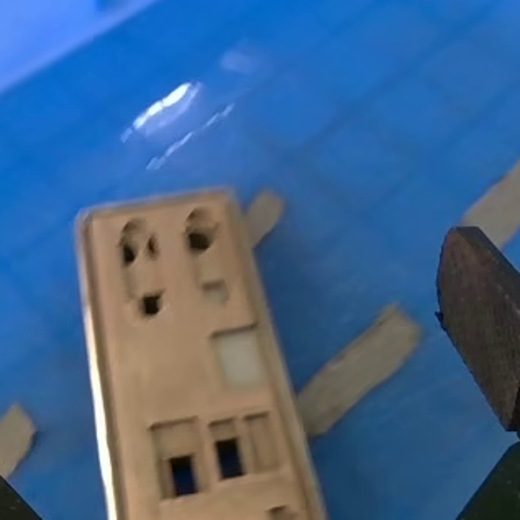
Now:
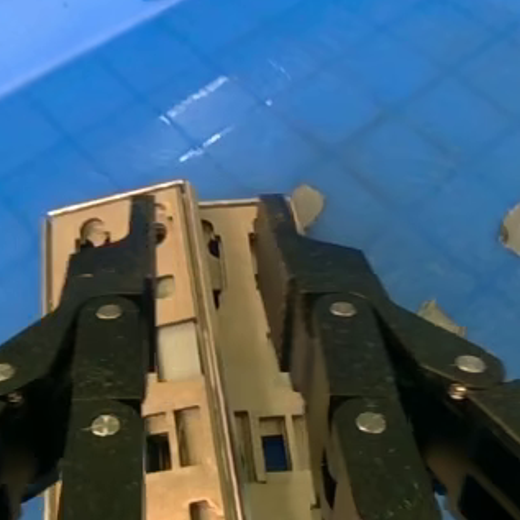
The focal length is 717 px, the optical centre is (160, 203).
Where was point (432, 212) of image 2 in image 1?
[392, 212]
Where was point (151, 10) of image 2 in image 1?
[110, 21]
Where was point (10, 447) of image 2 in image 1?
on the gripper
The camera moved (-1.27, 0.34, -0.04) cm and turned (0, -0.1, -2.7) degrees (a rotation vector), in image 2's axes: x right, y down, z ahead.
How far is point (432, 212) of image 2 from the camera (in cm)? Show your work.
Same point in image 1: (392, 212)
Lens distortion: small
With the camera's turn undone = (392, 212) rotated by (0, 0.1, 2.7) degrees = (393, 223)
Disparity in x = 393 - 432 = -39 px
Pixels from centre = 393 - 160 = 233 px
Depth = (focal length × move right - pixels from centre × move ahead) / disparity = (717 × (-1.27) - 233 × (-0.04)) / (-39) = (-910.59 - (-9.32)) / (-39) = -901.27 / (-39) = 23.1 cm
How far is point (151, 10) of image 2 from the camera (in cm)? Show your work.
Same point in image 1: (110, 21)
Lens distortion: small
With the camera's turn undone = (110, 21) rotated by (0, 0.1, 2.7) degrees = (120, 19)
Disparity in x = 120 - 151 = -31 px
Pixels from centre = 120 - 160 = -40 px
Depth = (focal length × move right - pixels from centre × move ahead) / disparity = (717 × (-1.27) - (-40) × (-0.04)) / (-31) = (-910.59 - 1.6) / (-31) = -912.19 / (-31) = 29.4 cm
